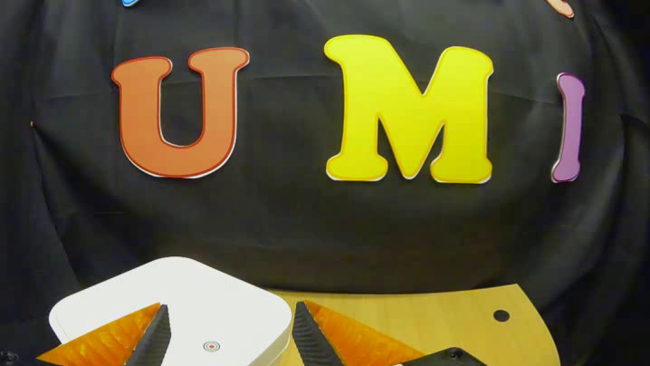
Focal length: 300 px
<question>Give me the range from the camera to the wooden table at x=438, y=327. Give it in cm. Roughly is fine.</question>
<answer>55 cm</answer>
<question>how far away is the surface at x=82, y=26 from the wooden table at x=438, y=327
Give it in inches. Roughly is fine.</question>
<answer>46 in</answer>
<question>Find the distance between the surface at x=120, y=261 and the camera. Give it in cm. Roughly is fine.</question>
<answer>59 cm</answer>
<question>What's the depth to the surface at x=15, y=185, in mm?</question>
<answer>413 mm</answer>
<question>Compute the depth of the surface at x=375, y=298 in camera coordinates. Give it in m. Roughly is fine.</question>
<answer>0.64 m</answer>
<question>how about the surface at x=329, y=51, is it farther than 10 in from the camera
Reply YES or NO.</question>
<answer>YES</answer>
